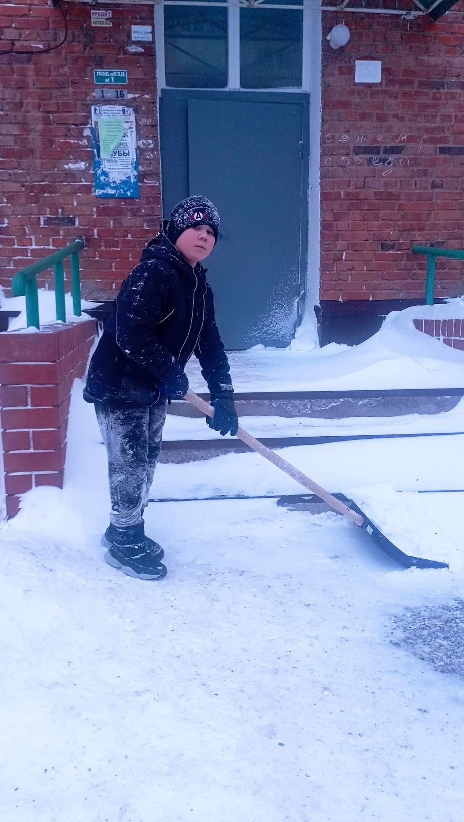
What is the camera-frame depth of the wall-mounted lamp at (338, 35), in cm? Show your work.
Edges: (348, 28), (330, 46)
Real span across the view ≈ 20.7 cm
Apparent span = √((348 - 330)² + (46 - 28)²) = 25 px
Focal length ≈ 630 px
Distance from the camera = focal length × real span / apparent span = 630 × 20.7 / 25 = 521.6 cm
